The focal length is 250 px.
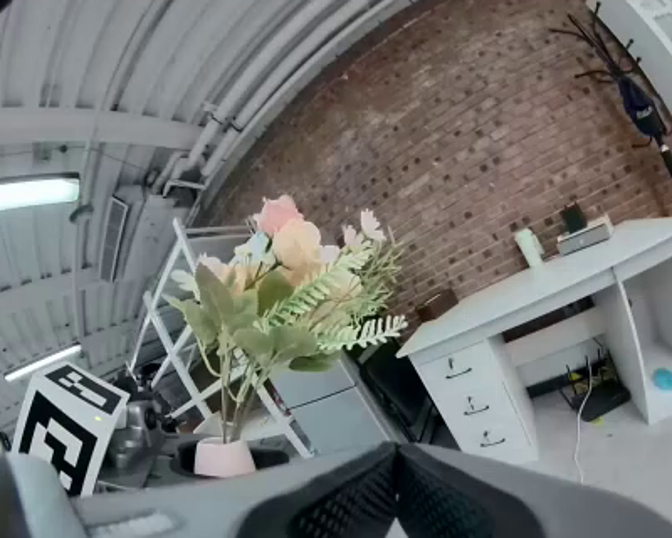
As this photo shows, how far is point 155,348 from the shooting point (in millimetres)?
3212

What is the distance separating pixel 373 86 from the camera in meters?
1.494

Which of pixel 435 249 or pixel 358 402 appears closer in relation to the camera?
pixel 358 402

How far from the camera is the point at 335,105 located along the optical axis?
1.644 metres

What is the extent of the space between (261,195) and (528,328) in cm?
206.5

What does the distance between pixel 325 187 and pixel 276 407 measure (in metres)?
1.436

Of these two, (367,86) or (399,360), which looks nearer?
(399,360)

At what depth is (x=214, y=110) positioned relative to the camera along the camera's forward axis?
1.612 metres

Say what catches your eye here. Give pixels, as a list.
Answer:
- flowers (291, 286)

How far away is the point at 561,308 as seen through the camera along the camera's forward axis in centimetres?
98.1

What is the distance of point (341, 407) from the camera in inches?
44.02

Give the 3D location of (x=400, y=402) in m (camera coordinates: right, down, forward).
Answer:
(0.292, 0.632, 1.067)

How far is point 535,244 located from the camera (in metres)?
1.030

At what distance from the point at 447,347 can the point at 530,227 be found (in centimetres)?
83.8

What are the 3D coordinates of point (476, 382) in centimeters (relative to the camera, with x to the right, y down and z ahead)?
(54.6, 44.0, 83.1)

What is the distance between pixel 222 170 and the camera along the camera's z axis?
2274 mm

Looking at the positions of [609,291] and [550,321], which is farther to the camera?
[550,321]

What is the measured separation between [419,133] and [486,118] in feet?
1.258
